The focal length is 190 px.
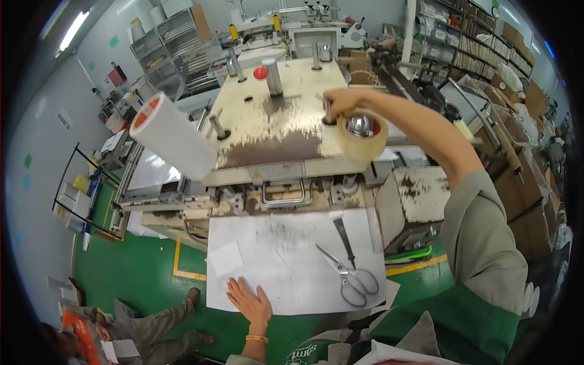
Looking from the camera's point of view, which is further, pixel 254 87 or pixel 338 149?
pixel 254 87

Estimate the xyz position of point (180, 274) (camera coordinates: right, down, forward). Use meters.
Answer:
(-1.092, 0.875, 1.423)

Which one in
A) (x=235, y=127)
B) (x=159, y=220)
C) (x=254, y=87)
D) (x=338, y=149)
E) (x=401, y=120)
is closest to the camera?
(x=401, y=120)

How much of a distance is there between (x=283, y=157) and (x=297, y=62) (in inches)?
18.69

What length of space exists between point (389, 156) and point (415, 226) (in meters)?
0.271

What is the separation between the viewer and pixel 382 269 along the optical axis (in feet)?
1.414

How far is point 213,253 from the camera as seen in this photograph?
0.518m

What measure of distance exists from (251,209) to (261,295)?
0.874 ft

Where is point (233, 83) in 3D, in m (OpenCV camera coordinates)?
(-0.222, -0.377, 0.607)

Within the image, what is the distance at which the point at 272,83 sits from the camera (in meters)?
0.472

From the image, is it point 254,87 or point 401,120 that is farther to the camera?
point 254,87

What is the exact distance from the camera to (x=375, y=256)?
45.4cm

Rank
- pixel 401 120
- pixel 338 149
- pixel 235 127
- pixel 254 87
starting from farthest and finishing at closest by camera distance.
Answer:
pixel 254 87
pixel 235 127
pixel 338 149
pixel 401 120

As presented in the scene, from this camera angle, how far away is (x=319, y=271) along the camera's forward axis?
45.9 cm

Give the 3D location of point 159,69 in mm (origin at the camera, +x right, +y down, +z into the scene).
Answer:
(-2533, -2167, 2384)

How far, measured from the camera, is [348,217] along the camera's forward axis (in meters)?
0.525

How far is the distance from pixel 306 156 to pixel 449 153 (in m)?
0.275

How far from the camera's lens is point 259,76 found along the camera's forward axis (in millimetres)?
410

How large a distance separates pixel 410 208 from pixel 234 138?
0.446 metres

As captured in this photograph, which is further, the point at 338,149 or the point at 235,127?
the point at 235,127

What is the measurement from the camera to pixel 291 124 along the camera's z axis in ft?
1.451

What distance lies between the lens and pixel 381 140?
33.9cm

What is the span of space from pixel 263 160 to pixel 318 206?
0.248 metres
